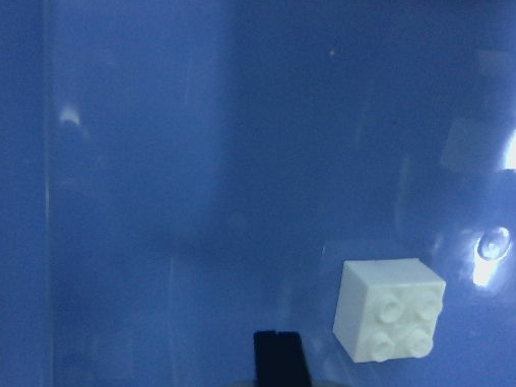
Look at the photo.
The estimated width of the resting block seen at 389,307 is 39 millimeters.
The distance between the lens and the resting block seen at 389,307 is 168 millimeters.
